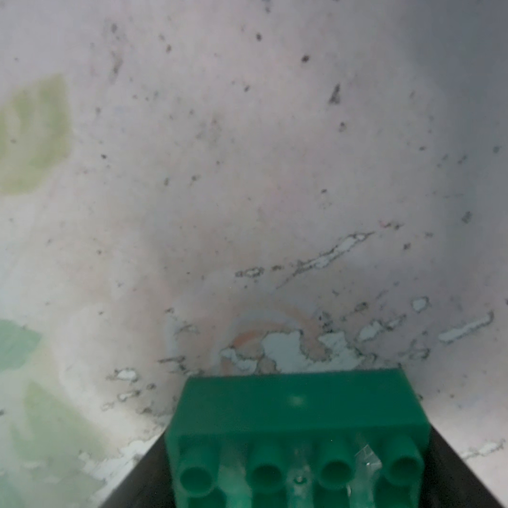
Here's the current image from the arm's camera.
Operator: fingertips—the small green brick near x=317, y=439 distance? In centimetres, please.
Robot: Straight-line range from the fingertips to the small green brick near x=317, y=439: 2.2 cm.
